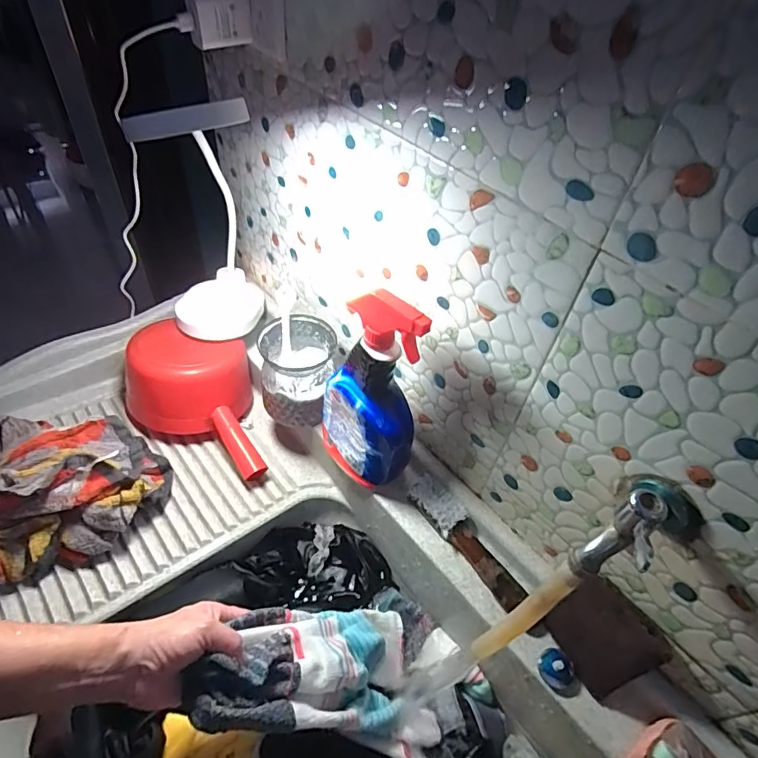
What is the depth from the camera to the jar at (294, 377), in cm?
67.1
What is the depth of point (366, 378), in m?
0.521
